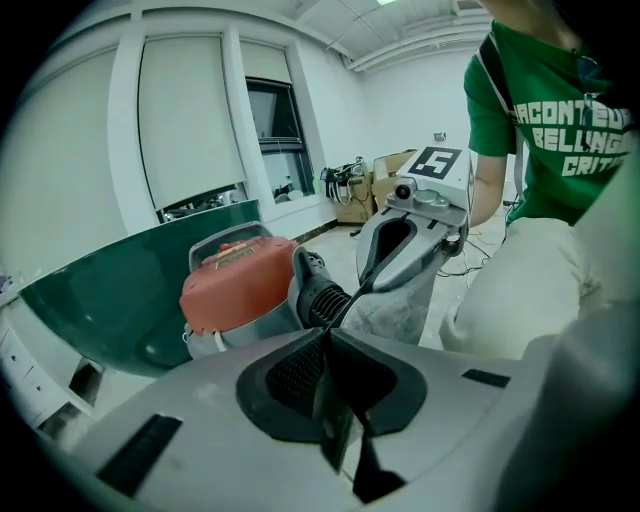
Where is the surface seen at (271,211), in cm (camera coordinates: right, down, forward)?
(-46.4, -38.6, 125.7)

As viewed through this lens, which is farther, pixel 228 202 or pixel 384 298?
pixel 228 202

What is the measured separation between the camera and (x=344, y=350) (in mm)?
87

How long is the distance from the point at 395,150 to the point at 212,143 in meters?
2.57

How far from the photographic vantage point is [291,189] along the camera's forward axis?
1736mm

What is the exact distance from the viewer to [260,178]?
112.6 centimetres

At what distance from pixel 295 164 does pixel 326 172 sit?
1.857 ft

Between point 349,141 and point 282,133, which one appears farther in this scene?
point 349,141

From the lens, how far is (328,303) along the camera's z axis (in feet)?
0.49

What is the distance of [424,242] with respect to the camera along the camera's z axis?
5.33 inches

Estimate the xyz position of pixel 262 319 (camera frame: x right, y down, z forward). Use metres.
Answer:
(-0.074, 0.077, 0.165)

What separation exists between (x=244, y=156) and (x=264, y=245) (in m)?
1.32

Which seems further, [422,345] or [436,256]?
[422,345]

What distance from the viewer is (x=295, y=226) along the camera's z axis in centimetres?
146.2

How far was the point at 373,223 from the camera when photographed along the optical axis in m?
0.19

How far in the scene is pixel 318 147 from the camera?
1.53 meters

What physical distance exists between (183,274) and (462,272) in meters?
1.23

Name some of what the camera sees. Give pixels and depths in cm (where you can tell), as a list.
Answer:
- black ribbed cuff [317, 291]: 16.1 cm
- dark green panel [99, 291]
